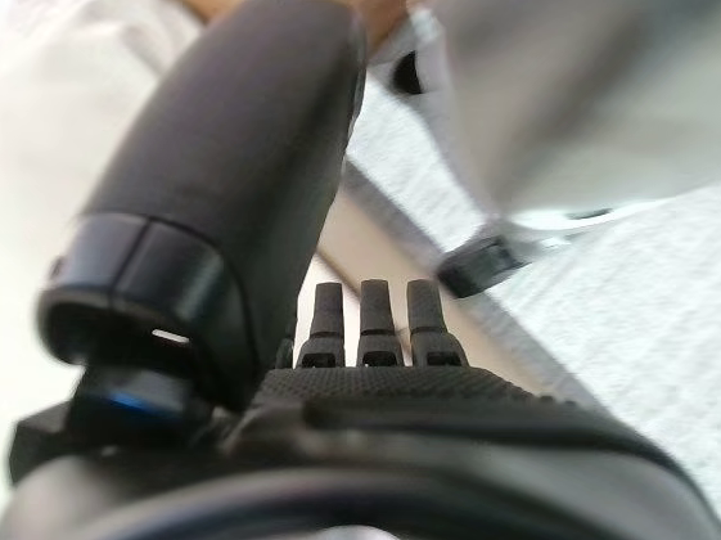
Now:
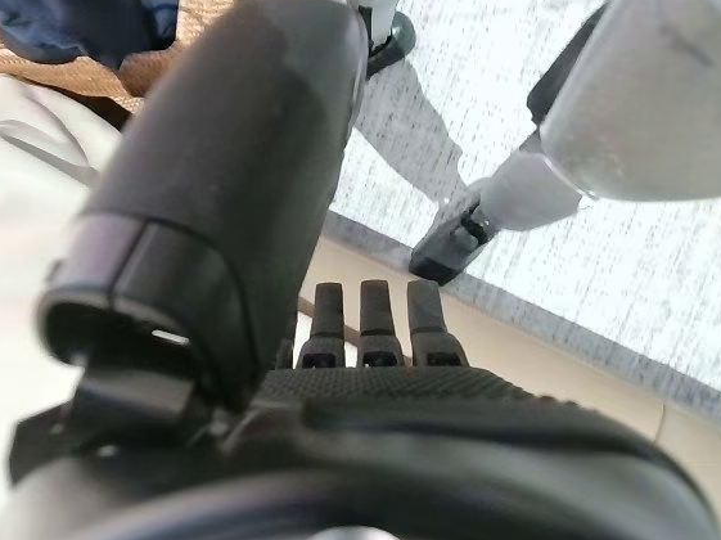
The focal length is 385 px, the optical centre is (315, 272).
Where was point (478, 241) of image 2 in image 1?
[508, 263]
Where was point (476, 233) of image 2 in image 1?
[507, 253]
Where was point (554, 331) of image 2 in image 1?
[553, 376]
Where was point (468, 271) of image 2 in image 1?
[489, 292]
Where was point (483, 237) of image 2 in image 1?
[514, 262]
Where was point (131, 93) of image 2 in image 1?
hidden
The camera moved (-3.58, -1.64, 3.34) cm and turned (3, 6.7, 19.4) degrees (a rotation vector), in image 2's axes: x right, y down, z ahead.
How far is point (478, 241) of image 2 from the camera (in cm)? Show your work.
Same point in image 1: (508, 263)
Lens distortion: small
With the camera's turn undone = (508, 263) rotated by (-3, -6.7, -19.4) degrees = (445, 230)
Shift in x = 445 - 478 = -33 px
Pixels from centre = 445 - 315 = 130 px
Depth = (focal length * move right - pixels from centre * move ahead) / shift = (385 * (-3.58) - 130 * 3.34) / (-33) = (-1378.3 - 434.2) / (-33) = -1812.5 / (-33) = 54.9 cm
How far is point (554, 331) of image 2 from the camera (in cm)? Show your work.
Same point in image 1: (553, 376)
Lens distortion: small
With the camera's turn undone = (553, 376) rotated by (-3, -6.7, -19.4) degrees = (520, 316)
Shift in x = 520 - 554 = -34 px
Pixels from centre = 520 - 315 = 205 px
Depth = (focal length * move right - pixels from centre * move ahead) / shift = (385 * (-3.58) - 205 * 3.34) / (-34) = (-1378.3 - 684.7) / (-34) = -2063 / (-34) = 60.7 cm
